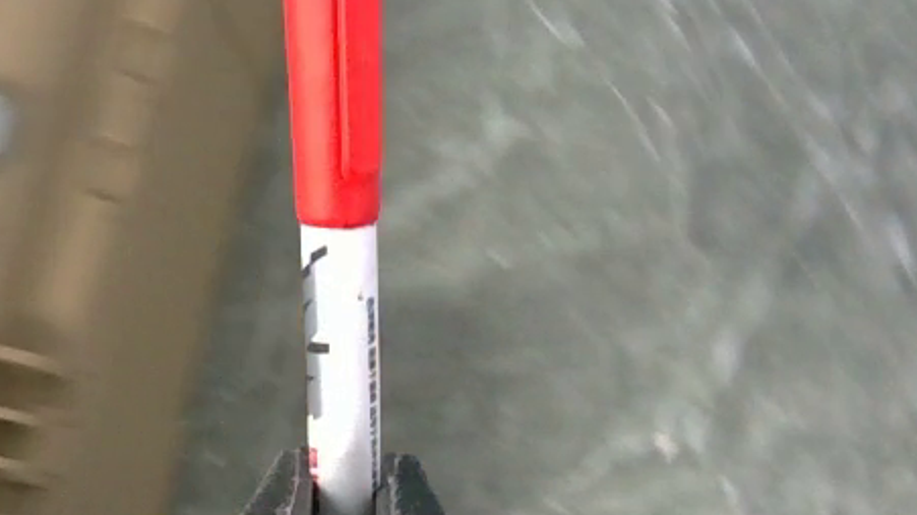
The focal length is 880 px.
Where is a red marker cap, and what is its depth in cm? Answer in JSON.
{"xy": [338, 11], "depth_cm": 10.2}
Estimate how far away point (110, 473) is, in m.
0.382
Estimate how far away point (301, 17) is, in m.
0.103
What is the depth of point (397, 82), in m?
0.520
